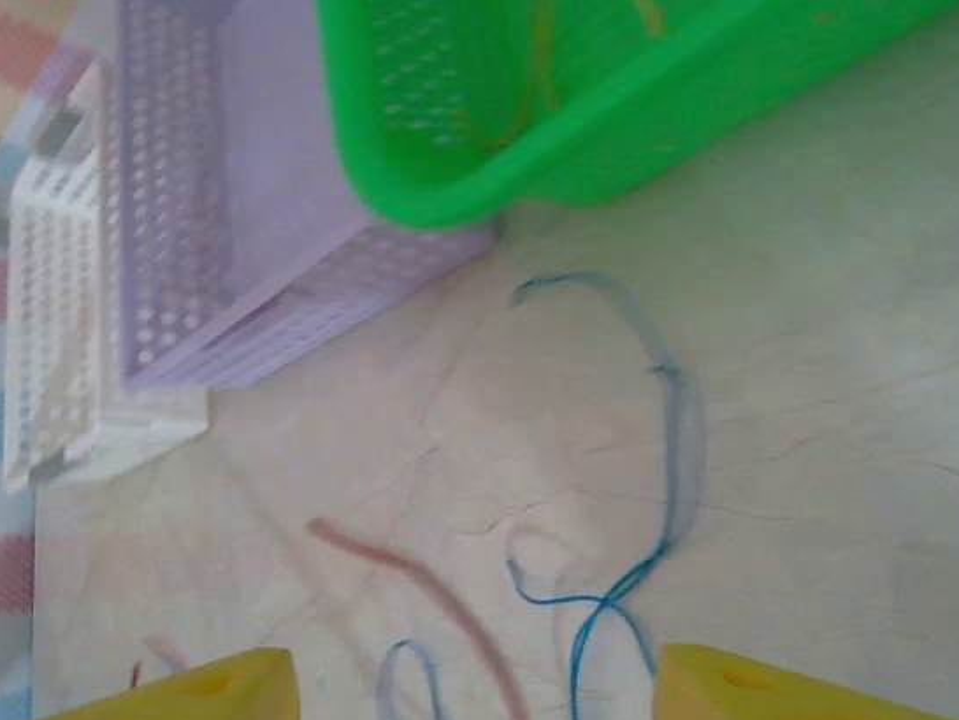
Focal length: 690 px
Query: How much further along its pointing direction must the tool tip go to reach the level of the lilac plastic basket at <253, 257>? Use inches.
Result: It's 16.4 inches.
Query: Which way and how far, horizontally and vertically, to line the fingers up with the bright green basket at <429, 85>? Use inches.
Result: Shift it 0.7 inches to the left and 2.8 inches up.
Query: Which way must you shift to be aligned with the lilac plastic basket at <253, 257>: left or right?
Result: The lilac plastic basket at <253, 257>? left.
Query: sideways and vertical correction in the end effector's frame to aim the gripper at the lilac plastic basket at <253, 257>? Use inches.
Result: Aligning the claw with the lilac plastic basket at <253, 257> in the gripper's frame takes 5.9 inches to the left and 1.5 inches down.
